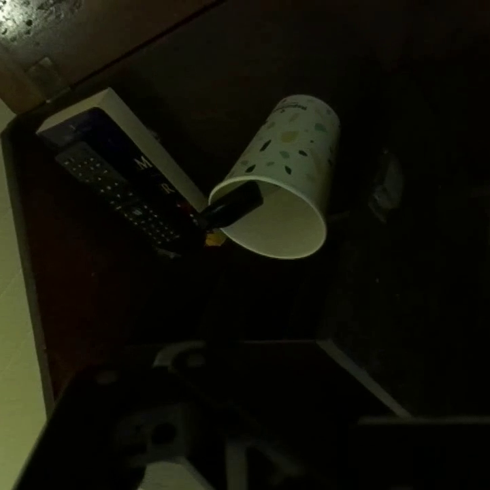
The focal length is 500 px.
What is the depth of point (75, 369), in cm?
54.1
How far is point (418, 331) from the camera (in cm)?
29.4
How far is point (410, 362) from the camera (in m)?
0.280
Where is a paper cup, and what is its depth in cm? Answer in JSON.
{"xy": [286, 160], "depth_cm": 34.5}
